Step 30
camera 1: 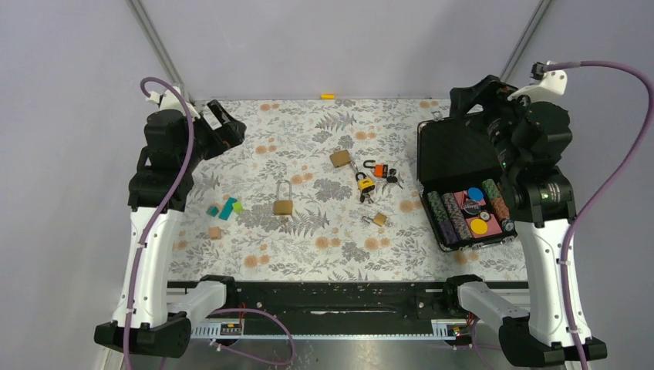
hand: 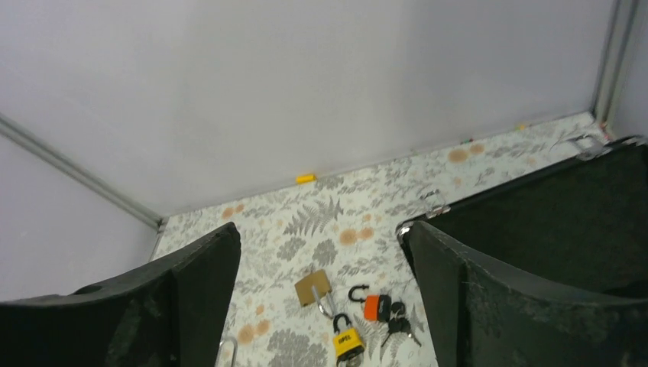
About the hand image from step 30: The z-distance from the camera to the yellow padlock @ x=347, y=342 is 54.9 centimetres.
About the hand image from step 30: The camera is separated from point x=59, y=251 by 80.8 centimetres.
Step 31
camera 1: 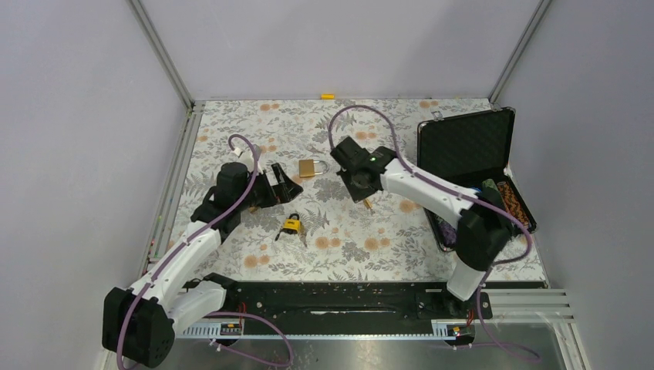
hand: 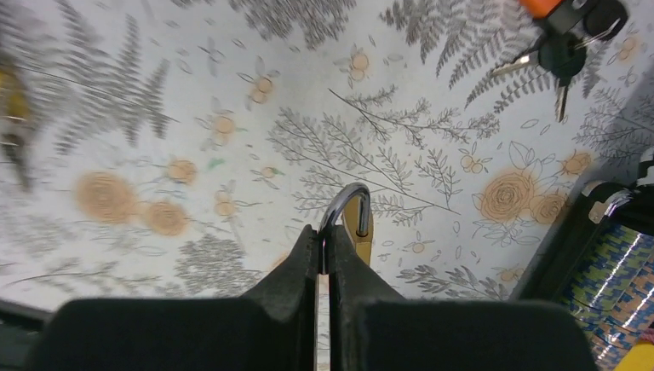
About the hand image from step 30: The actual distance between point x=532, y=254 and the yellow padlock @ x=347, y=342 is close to 31.4 centimetres.
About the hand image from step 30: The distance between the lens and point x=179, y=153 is 81.7 centimetres.
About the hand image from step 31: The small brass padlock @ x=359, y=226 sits 16.5 centimetres from the camera.
